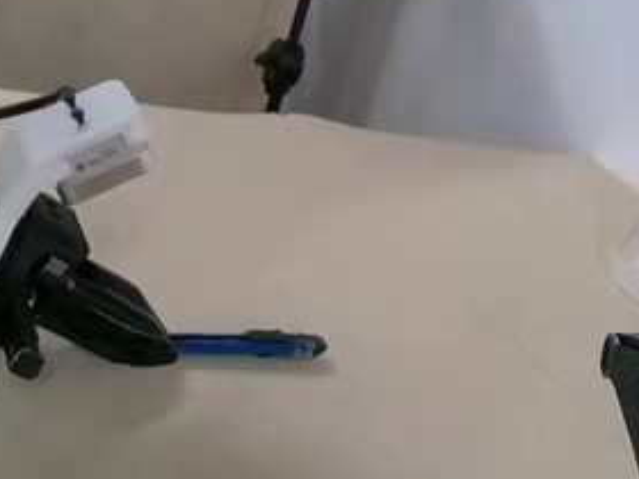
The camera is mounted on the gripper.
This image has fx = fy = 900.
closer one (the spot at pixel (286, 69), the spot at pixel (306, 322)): the spot at pixel (306, 322)
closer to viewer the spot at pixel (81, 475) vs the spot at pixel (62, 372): the spot at pixel (81, 475)
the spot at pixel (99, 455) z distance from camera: 34.5cm
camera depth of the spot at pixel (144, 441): 36.1cm
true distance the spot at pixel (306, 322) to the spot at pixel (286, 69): 67.3cm
